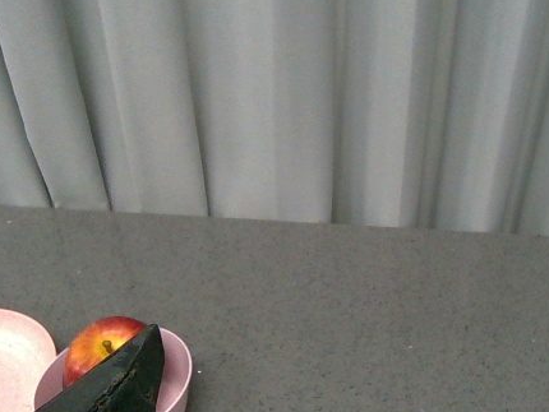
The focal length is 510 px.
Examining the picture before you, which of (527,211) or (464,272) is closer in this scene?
(464,272)

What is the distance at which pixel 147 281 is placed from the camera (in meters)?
0.608

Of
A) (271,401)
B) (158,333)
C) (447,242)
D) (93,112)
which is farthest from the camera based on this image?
(93,112)

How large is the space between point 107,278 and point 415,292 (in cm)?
35.9

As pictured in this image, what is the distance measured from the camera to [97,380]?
8.2cm

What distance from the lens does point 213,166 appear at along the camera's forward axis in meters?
0.709

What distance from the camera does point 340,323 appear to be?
0.523 meters

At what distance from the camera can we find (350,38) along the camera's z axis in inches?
24.34

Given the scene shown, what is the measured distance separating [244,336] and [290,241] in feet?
0.594

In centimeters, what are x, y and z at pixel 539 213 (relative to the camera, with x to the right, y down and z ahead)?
(37.8, 1.1, 69.3)

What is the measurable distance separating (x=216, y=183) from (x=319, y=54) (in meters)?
0.232

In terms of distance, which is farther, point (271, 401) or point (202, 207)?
point (202, 207)

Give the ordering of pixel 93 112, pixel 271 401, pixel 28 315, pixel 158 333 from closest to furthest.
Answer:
pixel 158 333
pixel 271 401
pixel 28 315
pixel 93 112

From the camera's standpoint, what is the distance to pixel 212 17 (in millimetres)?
605

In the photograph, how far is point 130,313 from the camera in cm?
55.9

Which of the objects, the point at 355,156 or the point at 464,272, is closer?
the point at 464,272

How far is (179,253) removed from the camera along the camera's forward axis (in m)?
0.656

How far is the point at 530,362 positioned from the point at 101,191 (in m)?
0.594

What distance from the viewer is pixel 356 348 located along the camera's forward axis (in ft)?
1.609

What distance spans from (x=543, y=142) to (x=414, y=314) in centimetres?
31.9

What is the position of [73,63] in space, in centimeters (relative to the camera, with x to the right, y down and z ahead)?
(-24.9, -17.8, 66.3)

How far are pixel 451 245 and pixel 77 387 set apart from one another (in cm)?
62.2

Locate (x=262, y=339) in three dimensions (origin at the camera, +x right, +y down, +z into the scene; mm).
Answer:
(-12, 135, 509)
